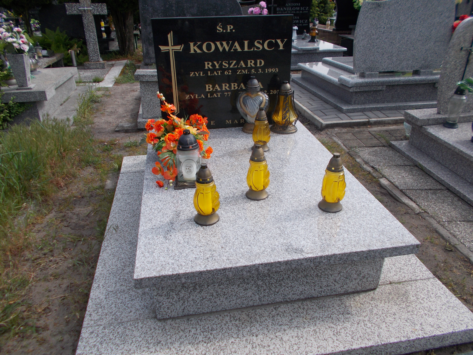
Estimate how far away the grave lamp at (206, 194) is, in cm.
145.6
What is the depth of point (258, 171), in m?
1.57
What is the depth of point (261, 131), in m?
2.05
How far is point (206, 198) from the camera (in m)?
1.40
